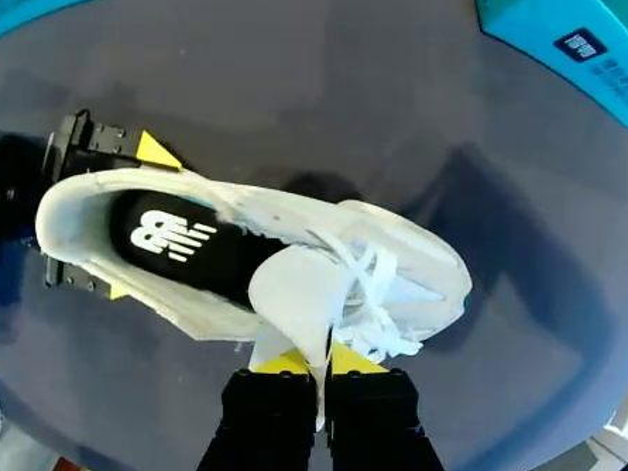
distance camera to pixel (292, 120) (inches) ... 8.9
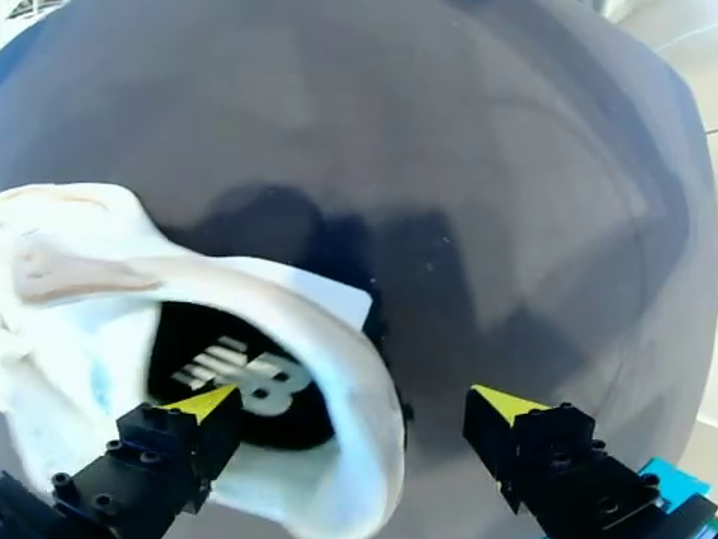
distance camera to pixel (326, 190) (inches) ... 6.8
